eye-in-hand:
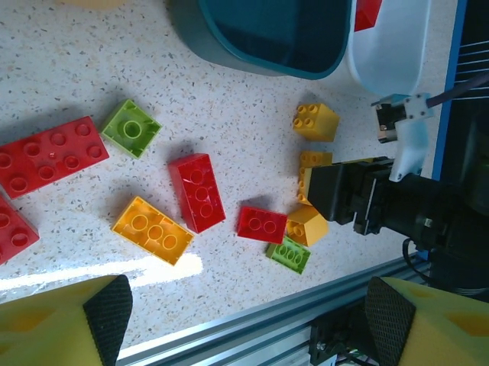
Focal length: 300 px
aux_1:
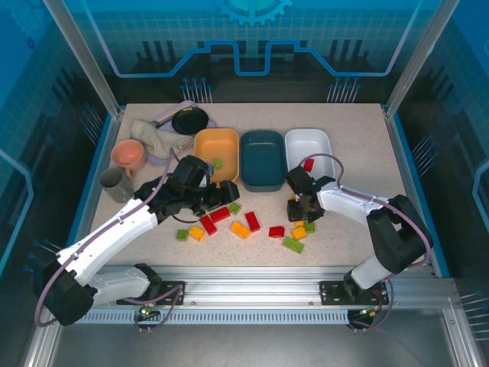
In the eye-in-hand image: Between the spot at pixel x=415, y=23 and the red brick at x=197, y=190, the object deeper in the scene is the spot at pixel x=415, y=23.
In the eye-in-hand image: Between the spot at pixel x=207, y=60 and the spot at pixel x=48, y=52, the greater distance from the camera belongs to the spot at pixel x=207, y=60.
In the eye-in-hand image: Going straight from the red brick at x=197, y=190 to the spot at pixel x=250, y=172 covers 8 cm.
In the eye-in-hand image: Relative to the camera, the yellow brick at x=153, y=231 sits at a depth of 24 cm.
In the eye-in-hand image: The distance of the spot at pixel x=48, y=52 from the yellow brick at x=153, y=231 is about 15 cm.
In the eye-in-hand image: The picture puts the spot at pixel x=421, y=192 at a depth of 25 cm.
